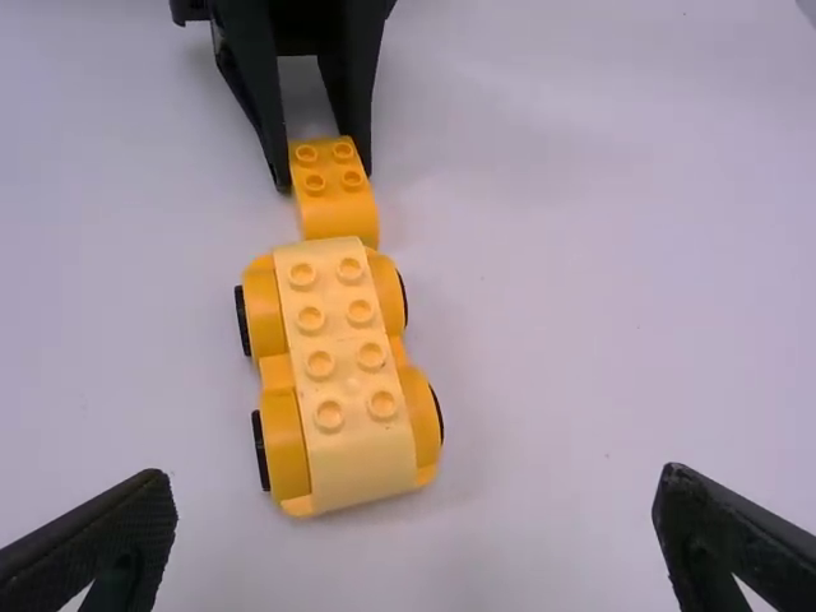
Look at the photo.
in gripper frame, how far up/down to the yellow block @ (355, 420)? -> 0.022 m down
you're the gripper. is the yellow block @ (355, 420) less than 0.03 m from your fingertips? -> no
